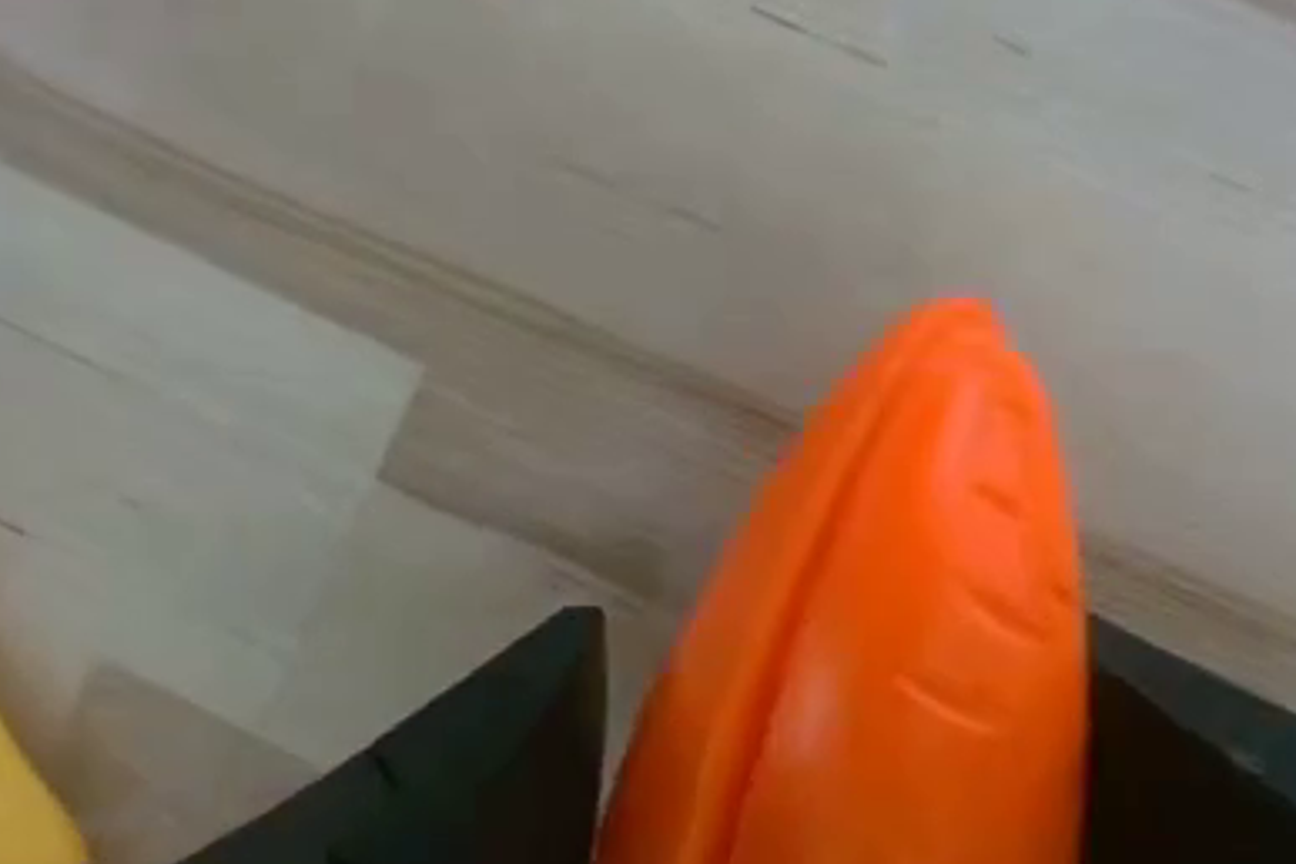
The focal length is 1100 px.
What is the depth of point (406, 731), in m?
0.075
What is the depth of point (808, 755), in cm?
8.2
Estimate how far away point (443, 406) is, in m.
0.121
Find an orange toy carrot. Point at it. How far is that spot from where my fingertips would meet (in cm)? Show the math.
Where the fingertips would meet: pixel (852, 658), depth ≈ 10.9 cm
Orange toy carrot: pixel (835, 858), depth ≈ 8.0 cm
Forward = object depth - fingertip depth = 8.0 - 10.9 = -2.9 cm
Right of the fingertips ≈ -0.4 cm
Down from the fingertips ≈ 1.0 cm
Distance = √(forward² + right² + down²) = √((-2.9)² + (-0.4)² + 1.0²) = 3.1 cm
